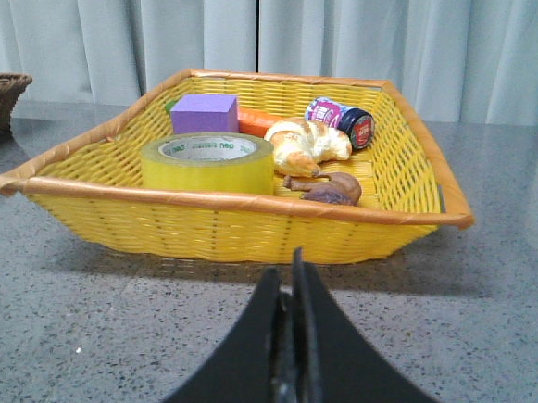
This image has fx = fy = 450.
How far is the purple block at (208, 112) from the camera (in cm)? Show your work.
True size: about 7.4 cm
Opposite edges: (170, 114), (238, 112)
Size in pixels = sqrt((238 - 170)^2 + (114 - 112)^2) = 68 px
Distance = focal length * true size / size in pixels = 450 * 7.4 / 68 = 49.0 cm
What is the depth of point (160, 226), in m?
0.292
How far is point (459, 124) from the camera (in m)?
0.732
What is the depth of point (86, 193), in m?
0.274
